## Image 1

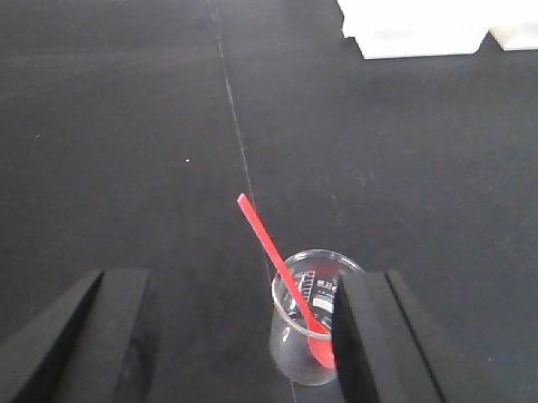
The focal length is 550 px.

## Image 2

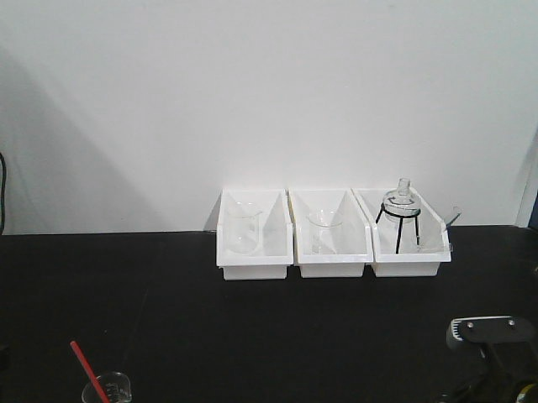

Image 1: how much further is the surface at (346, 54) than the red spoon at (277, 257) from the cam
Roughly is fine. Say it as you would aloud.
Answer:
two hundred eighty-two millimetres
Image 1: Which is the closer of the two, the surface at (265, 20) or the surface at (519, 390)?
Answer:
the surface at (519, 390)
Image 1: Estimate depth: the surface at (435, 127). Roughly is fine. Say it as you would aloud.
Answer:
five hundred twenty-nine millimetres
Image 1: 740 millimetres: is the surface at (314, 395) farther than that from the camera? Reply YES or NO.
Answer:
NO
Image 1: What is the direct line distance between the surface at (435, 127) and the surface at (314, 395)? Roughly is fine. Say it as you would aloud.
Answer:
two hundred ninety-one millimetres
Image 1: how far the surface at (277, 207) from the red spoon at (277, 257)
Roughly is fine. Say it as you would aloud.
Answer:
one hundred thirty-eight millimetres
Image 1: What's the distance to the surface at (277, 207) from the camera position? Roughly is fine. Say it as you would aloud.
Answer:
four hundred fifty-one millimetres
